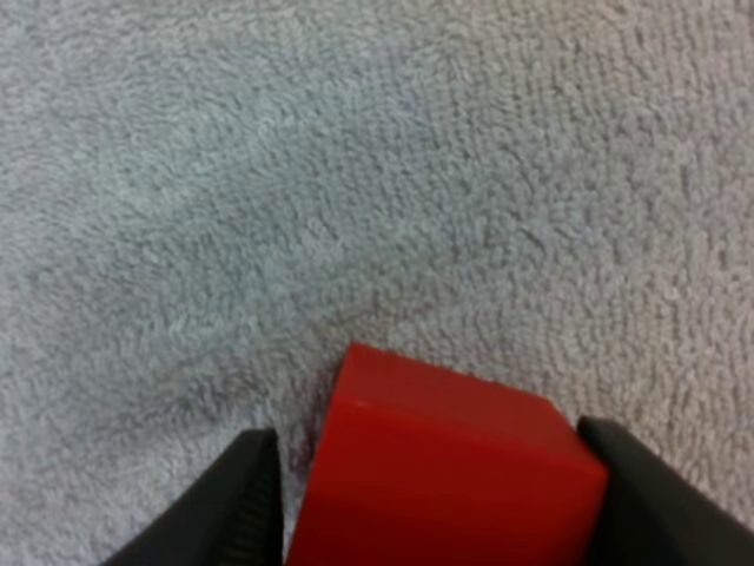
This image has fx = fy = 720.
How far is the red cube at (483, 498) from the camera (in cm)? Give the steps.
Physical span ≈ 4.0 cm
Edges: (317, 453), (591, 528)
Span in pixels = √((591 - 317)² + (528 - 453)²) = 284 px
Distance from the camera = focal length × physical span / span in pixels = 720 × 4.0 / 284 = 10.1 cm
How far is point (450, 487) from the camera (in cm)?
9.9
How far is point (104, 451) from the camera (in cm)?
13.5
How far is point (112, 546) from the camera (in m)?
0.139
